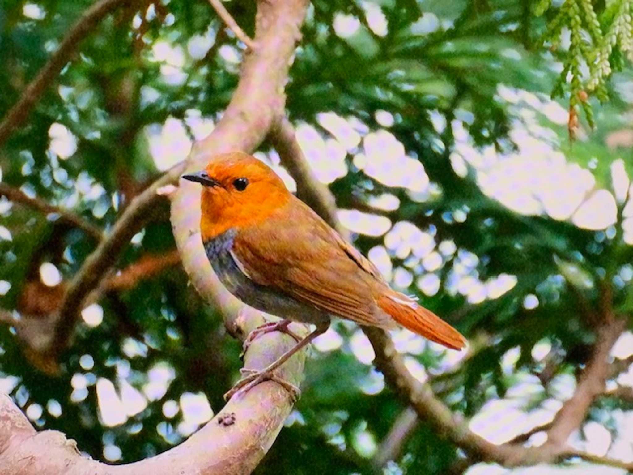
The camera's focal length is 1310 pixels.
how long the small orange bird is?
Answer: Based on the photo, the length of the small orange bird is estimated at 13.5 centimeters.
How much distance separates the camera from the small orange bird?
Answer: The depth of the small orange bird is 54.1 centimeters.
